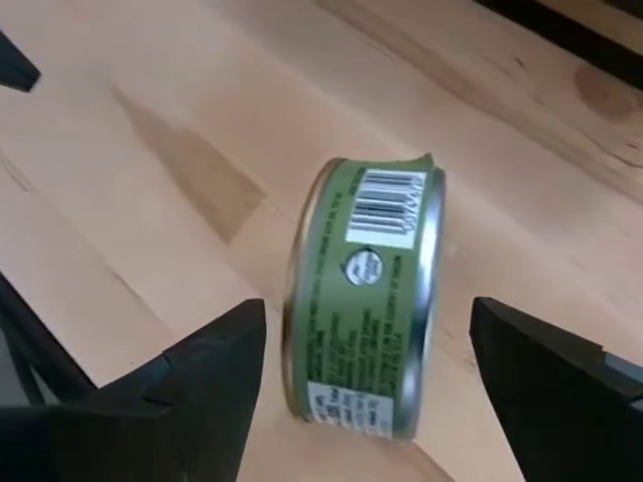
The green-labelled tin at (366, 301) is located 9 millimeters from the end effector's fingertips.
